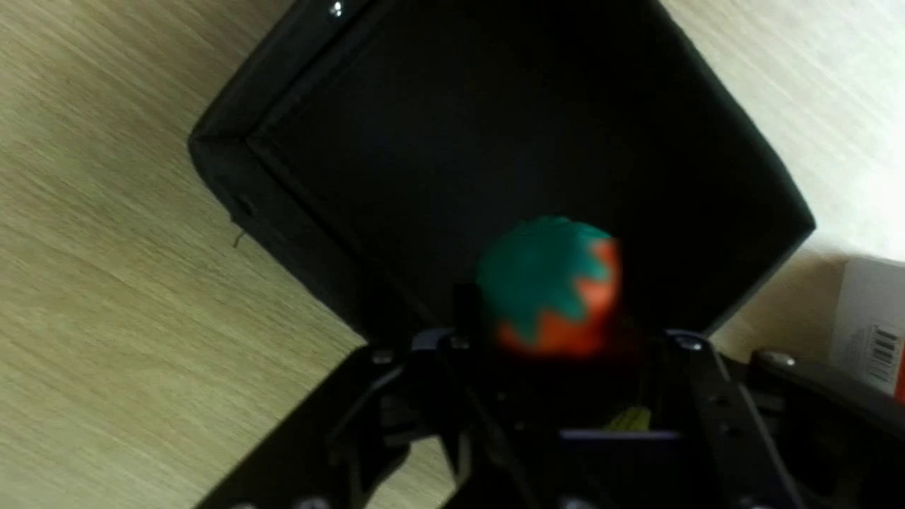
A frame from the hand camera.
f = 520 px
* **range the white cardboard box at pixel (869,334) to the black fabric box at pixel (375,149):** 24 centimeters.
